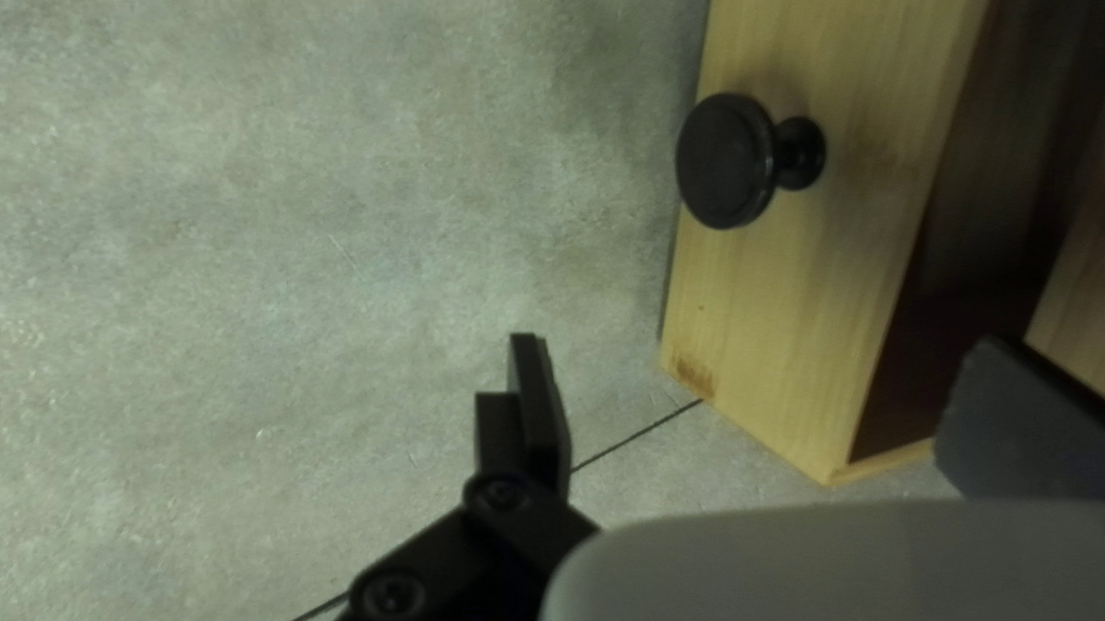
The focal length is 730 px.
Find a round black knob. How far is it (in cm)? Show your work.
Location: (743, 155)
Edge pixels: (677, 144), (804, 188)
Size in pixels = √((804 - 677)² + (188 - 144)²) = 134 px
Actual size ≈ 3.1 cm
Depth = focal length × actual size / size in pixels = 730 × 3.1 / 134 = 16.9 cm
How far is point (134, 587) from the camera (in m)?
0.210
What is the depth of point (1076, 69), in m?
0.245
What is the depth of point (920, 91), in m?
0.146
